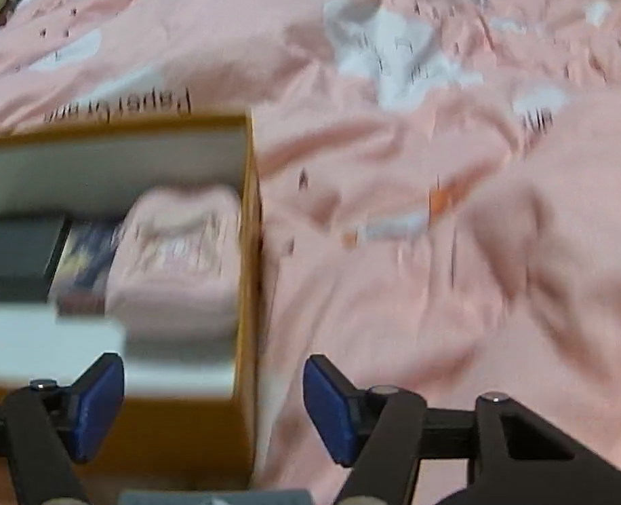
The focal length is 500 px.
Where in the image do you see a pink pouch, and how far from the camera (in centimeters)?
(180, 263), 32.3 centimeters

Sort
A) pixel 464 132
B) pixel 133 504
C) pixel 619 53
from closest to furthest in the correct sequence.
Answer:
pixel 133 504 → pixel 464 132 → pixel 619 53

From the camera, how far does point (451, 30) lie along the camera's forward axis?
647 mm

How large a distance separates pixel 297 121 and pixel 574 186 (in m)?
0.287

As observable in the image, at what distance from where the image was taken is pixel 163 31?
21.19 inches

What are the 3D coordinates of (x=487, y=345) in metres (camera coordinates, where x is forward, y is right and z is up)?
(0.233, 0.087, -0.044)

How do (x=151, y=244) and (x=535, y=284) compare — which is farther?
(x=151, y=244)

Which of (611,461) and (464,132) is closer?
(611,461)

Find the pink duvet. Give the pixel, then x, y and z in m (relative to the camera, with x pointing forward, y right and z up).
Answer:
(495, 208), at (0.278, 0.108, 0.024)

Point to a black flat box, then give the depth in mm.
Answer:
(21, 252), 357 mm

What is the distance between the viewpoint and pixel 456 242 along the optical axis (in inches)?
11.81

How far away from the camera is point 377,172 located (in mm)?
407

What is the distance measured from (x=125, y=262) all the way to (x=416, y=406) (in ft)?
0.889

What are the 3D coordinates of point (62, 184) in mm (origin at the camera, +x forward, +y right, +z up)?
(371, -198, 55)

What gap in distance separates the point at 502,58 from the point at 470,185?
34.2 cm

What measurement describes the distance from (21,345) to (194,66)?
0.328 m

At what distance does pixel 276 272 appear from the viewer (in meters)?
0.362

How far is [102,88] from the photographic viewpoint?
51.3cm

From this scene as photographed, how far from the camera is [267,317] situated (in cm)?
32.9

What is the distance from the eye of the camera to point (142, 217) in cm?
35.2
